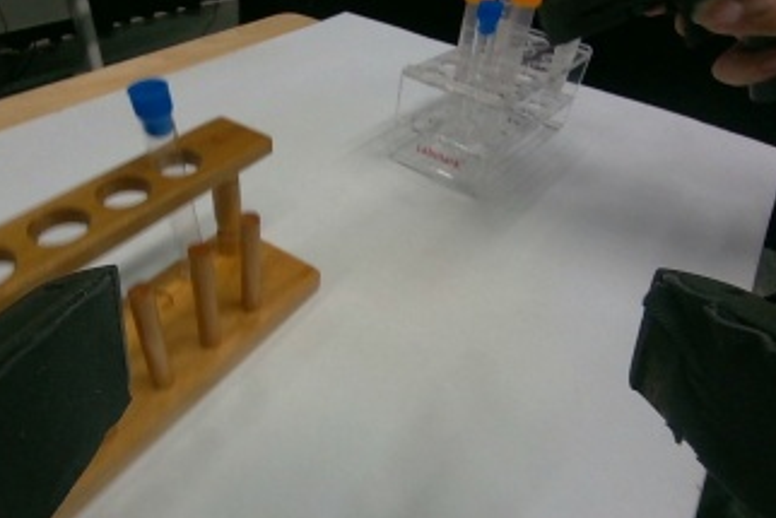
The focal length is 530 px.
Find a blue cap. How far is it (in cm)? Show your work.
Pixel: (148, 92)
Opposite edges: (145, 81), (162, 134)
Apparent size = √((162 - 145)² + (134 - 81)²) = 56 px
Physical size ≈ 2.1 cm
Depth = focal length × physical size / apparent size = 530 × 2.1 / 56 = 19.9 cm
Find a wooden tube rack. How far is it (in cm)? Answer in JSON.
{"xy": [222, 148], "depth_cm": 24.6}
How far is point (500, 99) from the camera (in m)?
0.345
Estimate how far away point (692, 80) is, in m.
0.834
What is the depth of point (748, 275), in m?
0.330
